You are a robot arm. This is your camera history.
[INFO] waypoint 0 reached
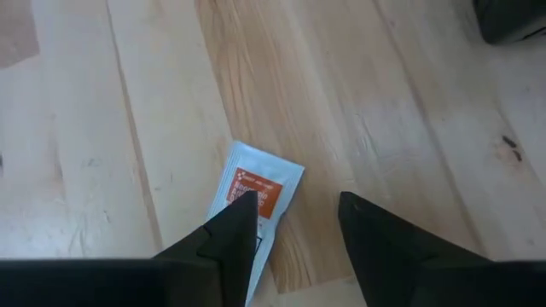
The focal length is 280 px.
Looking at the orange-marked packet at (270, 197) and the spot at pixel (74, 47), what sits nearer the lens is the orange-marked packet at (270, 197).
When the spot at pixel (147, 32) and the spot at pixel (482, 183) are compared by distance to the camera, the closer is the spot at pixel (482, 183).
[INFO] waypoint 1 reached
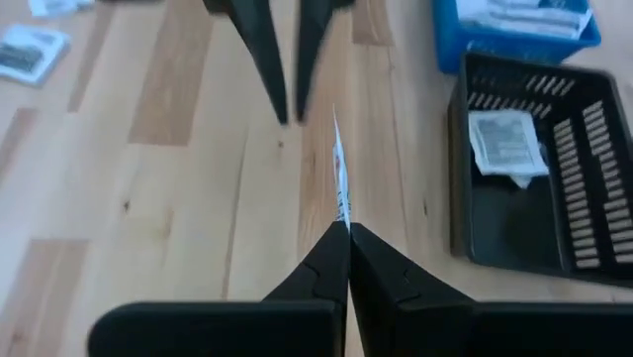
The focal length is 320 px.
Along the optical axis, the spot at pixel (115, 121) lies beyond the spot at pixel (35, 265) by 1.8 inches.
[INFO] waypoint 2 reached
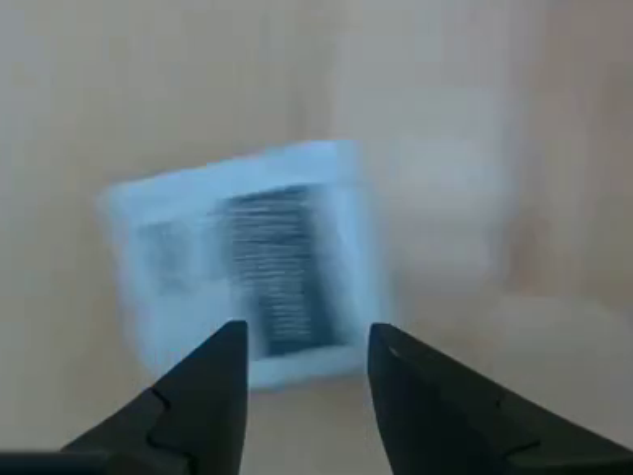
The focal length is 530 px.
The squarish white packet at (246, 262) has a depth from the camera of 4.6 inches.
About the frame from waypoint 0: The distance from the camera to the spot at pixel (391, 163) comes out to 4.1 inches.
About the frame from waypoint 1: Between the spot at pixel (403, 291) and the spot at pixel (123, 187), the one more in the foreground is the spot at pixel (403, 291).
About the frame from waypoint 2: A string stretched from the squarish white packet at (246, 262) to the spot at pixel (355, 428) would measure 1.8 inches.
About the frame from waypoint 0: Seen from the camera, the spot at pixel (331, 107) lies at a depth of 4.4 inches.
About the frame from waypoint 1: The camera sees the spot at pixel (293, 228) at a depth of 8.7 inches.
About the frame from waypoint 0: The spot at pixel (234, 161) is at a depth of 4.5 inches.
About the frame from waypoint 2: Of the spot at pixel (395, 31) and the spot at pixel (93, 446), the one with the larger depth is the spot at pixel (395, 31).
